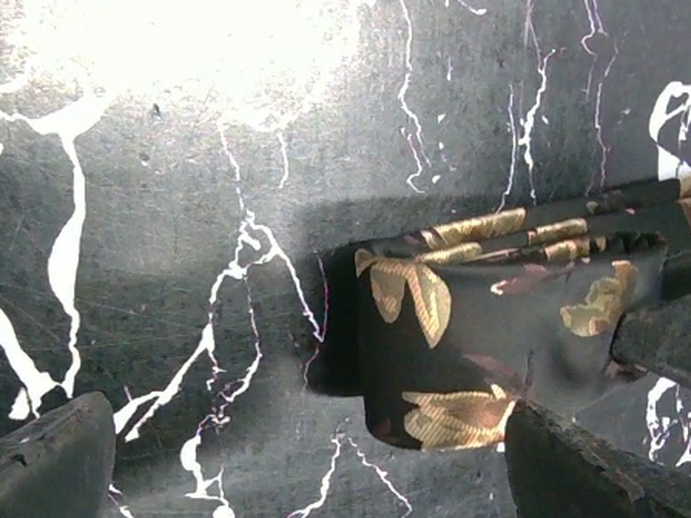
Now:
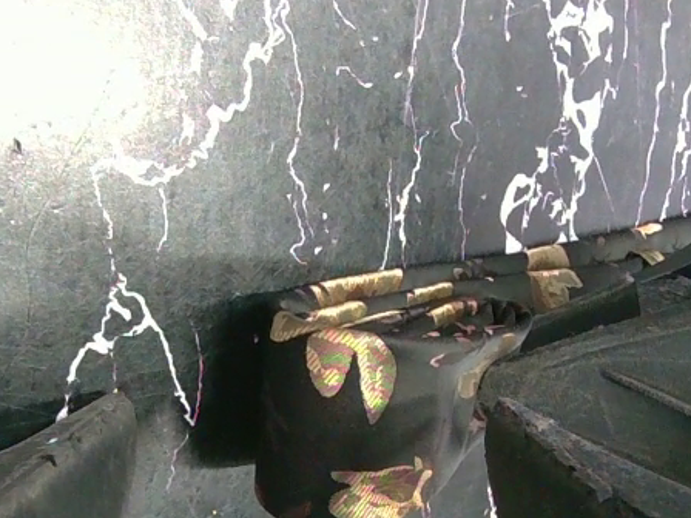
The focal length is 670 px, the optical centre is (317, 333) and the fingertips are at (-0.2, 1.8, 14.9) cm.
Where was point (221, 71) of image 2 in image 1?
[328, 21]
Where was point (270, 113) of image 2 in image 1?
[379, 53]
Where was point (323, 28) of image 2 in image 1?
out of view
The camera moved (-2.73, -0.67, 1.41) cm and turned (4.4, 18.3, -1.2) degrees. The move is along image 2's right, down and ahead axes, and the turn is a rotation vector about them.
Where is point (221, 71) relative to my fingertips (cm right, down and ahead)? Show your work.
Match in image 1: (328, 21)
Lens distortion: small
With the camera's turn undone = (328, 21) rotated by (-4.4, -18.3, 1.2) degrees = (117, 68)
Shift in x = 117 − 221 = -104 px
Pixels from centre = 117 − 317 = -200 px
Depth = (focal length × move right − pixels from centre × move ahead) / shift = (670 × (-2.73) − (-200) × 1.41) / (-104) = (-1829.1 − (-282)) / (-104) = -1547.1 / (-104) = 14.9 cm
Right of the camera = (x − centre x) × depth / focal length = (221 − 317) × 14.9 / 670 = -2.1 cm
Down from the camera = (y − centre y) × depth / focal length = (71 − 333) × 14.9 / 670 = -5.8 cm
Offset = (right, down, depth) − fingertips = (-2.1, -5.8, 14.9) − (-0.2, 1.8, 14.9) = (-1.9, -7.6, 0.0) cm
Between the fingers? no
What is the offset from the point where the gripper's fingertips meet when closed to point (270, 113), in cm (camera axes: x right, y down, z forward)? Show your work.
Match in image 1: (379, 53)
Lens distortion: small
With the camera's turn undone = (379, 53) rotated by (-4.4, -18.3, 1.2) degrees = (169, 106)
Shift in x = 169 − 270 = -101 px
Pixels from centre = 169 − 317 = -148 px
Depth = (focal length × move right − pixels from centre × move ahead) / shift = (670 × (-2.73) − (-148) × 1.41) / (-101) = (-1829.1 − (-208.68)) / (-101) = -1620.42 / (-101) = 16.0 cm
Right of the camera = (x − centre x) × depth / focal length = (270 − 317) × 16.0 / 670 = -1.1 cm
Down from the camera = (y − centre y) × depth / focal length = (113 − 333) × 16.0 / 670 = -5.3 cm
Offset = (right, down, depth) − fingertips = (-1.1, -5.3, 16.0) − (-0.2, 1.8, 14.9) = (-0.9, -7.1, 1.1) cm
Between the fingers? no
